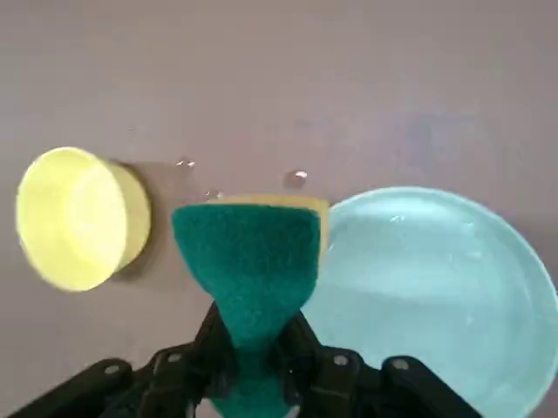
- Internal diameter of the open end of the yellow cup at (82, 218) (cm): 11 cm
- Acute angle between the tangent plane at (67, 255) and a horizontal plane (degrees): 71 deg
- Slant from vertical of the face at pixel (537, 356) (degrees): 68 deg
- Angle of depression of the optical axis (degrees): 72 deg
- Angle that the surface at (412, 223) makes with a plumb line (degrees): 86 deg
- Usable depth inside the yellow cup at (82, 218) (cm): 4 cm
